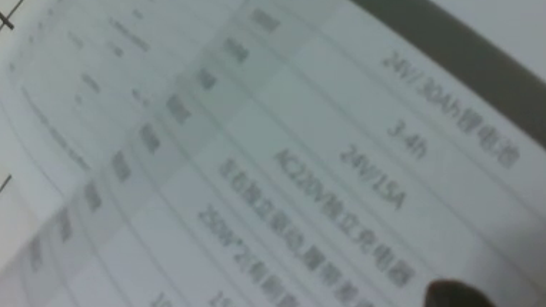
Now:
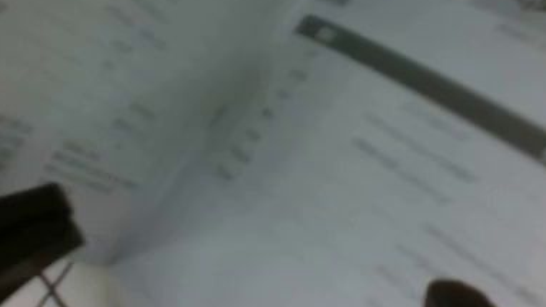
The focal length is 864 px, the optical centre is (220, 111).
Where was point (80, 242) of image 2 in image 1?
moved
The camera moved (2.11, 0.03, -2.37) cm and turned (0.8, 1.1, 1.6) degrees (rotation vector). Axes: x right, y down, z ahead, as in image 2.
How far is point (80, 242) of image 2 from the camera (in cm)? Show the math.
Match in image 1: it moved, so can't triangulate
Depth by eye ≈ 23.6 cm
